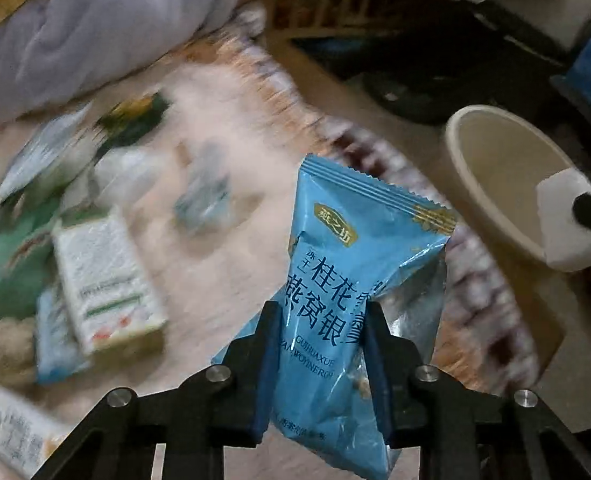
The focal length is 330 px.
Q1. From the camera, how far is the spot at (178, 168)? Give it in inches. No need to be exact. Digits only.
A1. 10

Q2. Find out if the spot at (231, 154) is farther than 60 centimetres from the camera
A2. no

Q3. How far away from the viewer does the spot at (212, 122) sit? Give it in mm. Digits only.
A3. 284

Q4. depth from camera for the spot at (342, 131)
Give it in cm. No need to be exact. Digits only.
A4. 29

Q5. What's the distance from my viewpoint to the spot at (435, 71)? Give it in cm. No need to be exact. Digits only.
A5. 118

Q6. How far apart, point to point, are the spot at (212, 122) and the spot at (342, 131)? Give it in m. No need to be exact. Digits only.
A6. 0.12

